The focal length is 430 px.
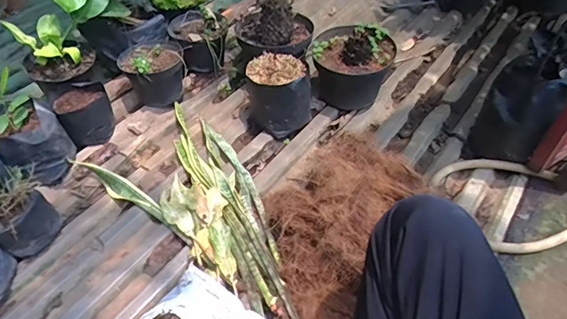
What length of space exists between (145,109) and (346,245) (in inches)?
28.27

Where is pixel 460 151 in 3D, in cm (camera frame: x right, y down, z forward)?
(42.8, -2.0, 106.6)

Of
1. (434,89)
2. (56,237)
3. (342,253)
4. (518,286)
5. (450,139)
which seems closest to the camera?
(342,253)

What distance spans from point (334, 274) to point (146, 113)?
0.691m

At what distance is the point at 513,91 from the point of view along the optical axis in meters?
0.935

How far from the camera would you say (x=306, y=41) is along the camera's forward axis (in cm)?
117.9

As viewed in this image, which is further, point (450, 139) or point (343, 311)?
point (450, 139)

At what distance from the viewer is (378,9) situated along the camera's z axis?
157.2cm

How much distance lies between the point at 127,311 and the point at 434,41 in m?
1.193

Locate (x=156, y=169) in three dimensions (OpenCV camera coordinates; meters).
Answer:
(-0.300, 0.023, 1.017)

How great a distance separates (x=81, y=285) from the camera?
825mm

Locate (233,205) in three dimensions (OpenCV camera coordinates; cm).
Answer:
(-10.5, 9.7, 90.1)

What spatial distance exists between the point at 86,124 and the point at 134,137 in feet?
0.388

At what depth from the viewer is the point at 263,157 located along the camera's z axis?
3.460 ft

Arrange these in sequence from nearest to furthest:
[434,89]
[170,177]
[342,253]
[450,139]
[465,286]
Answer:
[465,286] → [342,253] → [170,177] → [450,139] → [434,89]

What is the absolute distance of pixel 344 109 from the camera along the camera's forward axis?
1.176 metres

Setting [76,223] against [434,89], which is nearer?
[76,223]

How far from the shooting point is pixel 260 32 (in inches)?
46.03

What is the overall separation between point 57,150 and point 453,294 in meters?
0.865

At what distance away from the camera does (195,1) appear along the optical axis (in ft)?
4.179

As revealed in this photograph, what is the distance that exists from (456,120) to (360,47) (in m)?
0.329

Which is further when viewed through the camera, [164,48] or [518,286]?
[164,48]

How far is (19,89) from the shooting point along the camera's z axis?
1.239m
